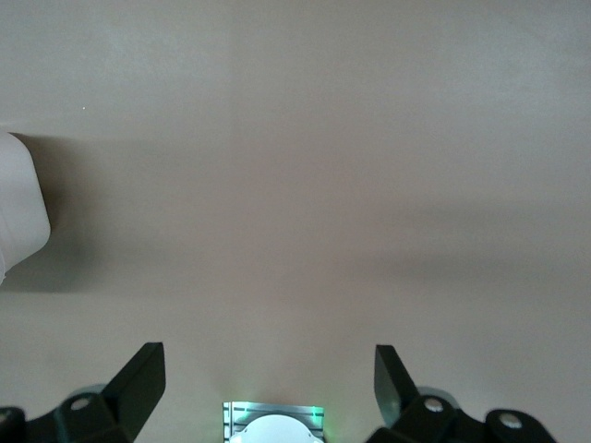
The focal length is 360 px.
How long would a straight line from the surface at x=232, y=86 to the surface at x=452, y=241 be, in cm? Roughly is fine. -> 42 cm.
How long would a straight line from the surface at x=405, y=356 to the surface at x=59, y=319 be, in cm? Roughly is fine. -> 63 cm.
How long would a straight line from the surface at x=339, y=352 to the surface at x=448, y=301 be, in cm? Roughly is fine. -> 21 cm.
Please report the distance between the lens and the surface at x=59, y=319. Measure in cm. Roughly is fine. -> 64 cm.
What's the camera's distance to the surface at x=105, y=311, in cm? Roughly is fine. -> 64 cm.
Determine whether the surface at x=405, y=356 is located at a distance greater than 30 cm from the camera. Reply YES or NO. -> YES.
